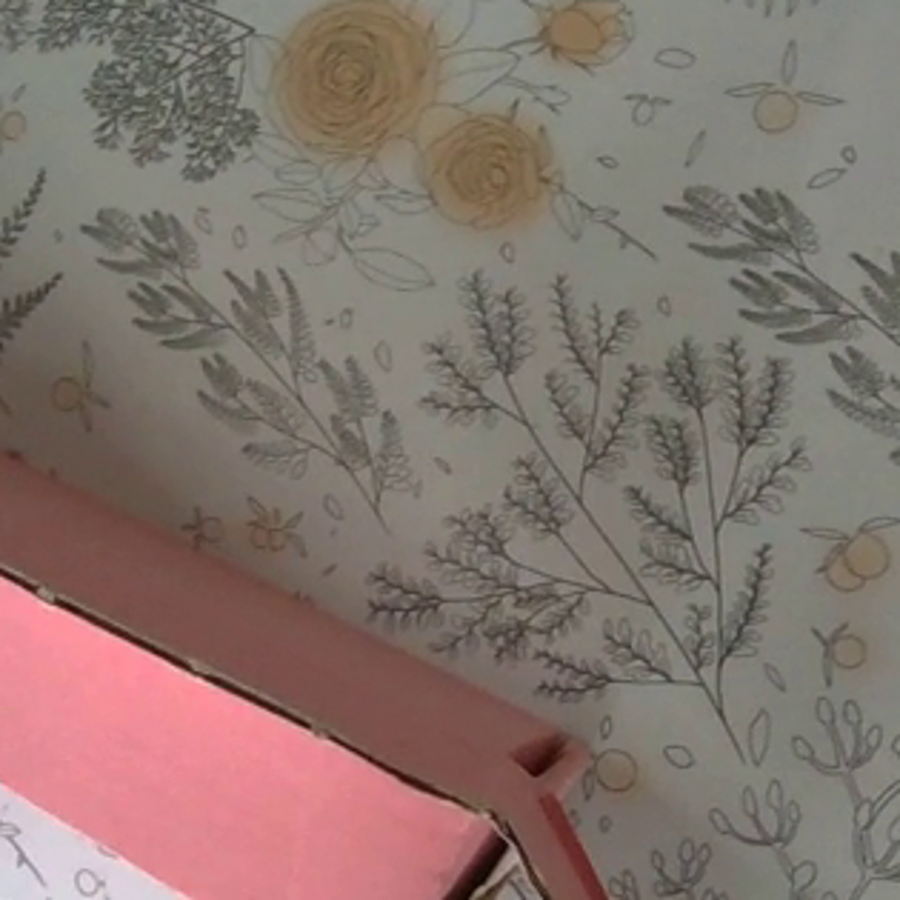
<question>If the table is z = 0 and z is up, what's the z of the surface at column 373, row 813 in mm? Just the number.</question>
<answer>135</answer>
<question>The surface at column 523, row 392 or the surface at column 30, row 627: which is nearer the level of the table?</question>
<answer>surface at column 523, row 392</answer>
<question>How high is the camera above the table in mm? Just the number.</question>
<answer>250</answer>
